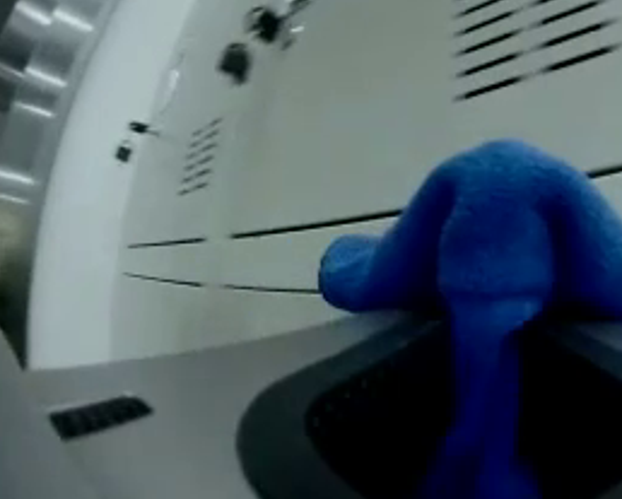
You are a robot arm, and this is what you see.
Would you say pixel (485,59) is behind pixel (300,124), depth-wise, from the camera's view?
no
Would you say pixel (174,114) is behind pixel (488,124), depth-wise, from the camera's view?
yes
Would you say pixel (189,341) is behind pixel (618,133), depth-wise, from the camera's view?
yes
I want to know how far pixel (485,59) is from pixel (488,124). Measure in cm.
3
